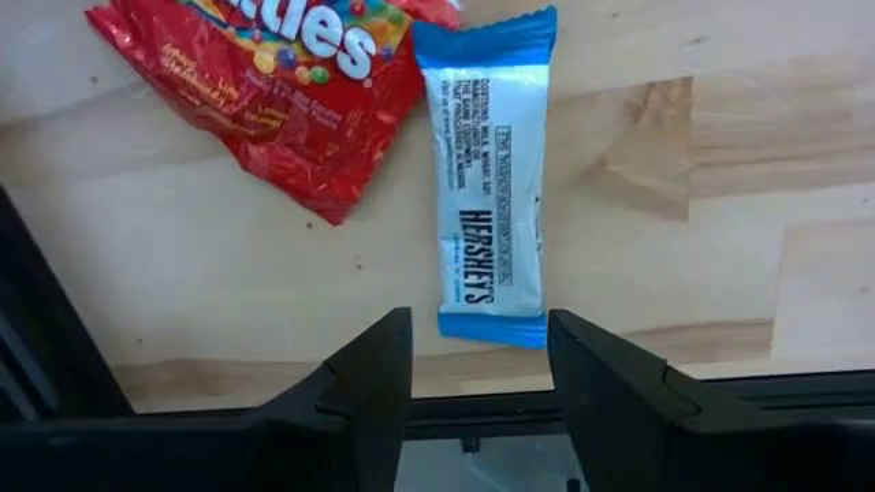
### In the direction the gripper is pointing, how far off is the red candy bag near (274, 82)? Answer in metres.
Approx. 0.021 metres.

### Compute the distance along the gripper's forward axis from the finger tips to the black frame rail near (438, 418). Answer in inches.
Approx. 1.5 inches.

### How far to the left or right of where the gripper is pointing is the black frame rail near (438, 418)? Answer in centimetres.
Left 1.1 centimetres.

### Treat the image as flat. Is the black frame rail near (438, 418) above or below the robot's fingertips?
Below.

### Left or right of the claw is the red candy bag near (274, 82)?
Left.

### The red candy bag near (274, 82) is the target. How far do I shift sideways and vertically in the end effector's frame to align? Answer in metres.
Left 0.052 metres and up 0.057 metres.

